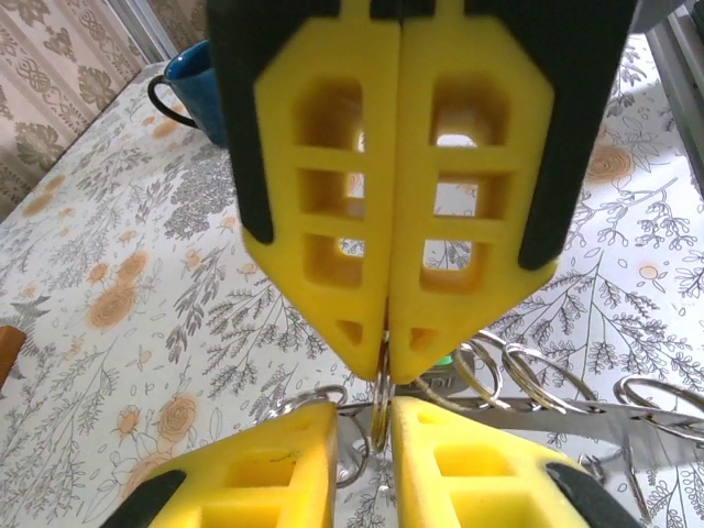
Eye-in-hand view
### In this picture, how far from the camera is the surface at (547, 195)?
The camera is 5.9 centimeters from the surface at (547, 195).

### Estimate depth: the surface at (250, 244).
Its depth is about 7.2 centimeters.

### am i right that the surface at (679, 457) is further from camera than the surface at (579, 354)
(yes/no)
no

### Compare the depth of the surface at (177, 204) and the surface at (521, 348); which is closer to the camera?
The surface at (521, 348) is the nearer one.

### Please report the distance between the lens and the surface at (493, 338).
The depth is 23.1 centimeters.

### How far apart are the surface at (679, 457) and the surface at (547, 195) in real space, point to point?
Around 19.3 centimeters, point to point.

